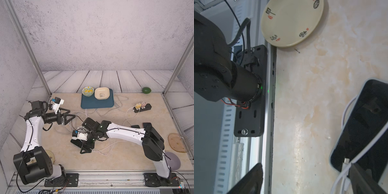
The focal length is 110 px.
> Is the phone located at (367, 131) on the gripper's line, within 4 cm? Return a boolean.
False
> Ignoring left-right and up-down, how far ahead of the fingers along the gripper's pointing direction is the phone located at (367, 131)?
Looks like 6.9 cm.
